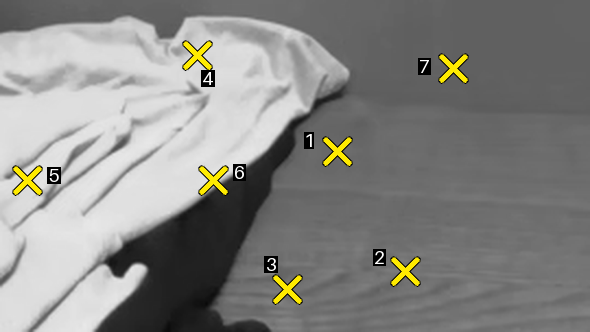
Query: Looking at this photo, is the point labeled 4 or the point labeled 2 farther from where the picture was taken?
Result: point labeled 4
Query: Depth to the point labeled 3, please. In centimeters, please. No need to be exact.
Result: 39
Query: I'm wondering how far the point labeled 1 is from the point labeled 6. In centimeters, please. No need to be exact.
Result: 12
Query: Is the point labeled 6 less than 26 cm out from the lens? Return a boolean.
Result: false
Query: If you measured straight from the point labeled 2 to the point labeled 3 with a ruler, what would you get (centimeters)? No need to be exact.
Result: 7
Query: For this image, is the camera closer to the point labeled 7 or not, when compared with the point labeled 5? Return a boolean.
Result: false
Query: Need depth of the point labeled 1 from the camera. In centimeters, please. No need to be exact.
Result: 53
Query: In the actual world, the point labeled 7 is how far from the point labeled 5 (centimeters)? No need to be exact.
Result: 33
